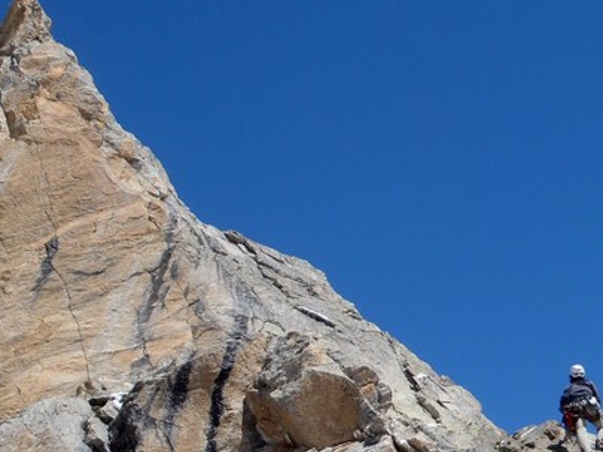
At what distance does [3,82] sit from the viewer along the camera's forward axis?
4848 centimetres

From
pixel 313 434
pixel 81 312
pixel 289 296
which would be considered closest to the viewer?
pixel 313 434

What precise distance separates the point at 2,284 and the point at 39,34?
14143 mm

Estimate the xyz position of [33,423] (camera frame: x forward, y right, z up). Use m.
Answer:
(34.40, -7.66, -5.65)

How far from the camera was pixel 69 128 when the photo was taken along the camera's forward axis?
4572cm

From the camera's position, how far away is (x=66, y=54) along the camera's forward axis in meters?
49.6

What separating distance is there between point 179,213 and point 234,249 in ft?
26.7

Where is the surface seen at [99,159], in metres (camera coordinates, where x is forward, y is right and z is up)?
(44.81, -7.51, 2.45)

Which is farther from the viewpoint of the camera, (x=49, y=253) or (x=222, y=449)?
(x=49, y=253)

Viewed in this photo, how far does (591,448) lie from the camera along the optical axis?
21363mm

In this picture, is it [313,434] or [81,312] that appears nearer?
[313,434]

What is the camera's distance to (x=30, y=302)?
1605 inches

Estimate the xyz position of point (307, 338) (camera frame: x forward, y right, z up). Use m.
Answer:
(36.63, 0.19, -3.45)

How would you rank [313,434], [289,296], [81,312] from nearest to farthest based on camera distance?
[313,434], [81,312], [289,296]

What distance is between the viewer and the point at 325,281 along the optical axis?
5507 centimetres

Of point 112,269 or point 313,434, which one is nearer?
point 313,434

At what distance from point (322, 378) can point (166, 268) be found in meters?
9.72

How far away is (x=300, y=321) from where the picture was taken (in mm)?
42515

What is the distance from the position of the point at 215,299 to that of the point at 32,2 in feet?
64.4

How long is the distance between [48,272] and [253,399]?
1039 centimetres

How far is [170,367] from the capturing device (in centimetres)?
3667

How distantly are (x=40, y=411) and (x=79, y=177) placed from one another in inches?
450

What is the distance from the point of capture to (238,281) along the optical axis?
42.3m
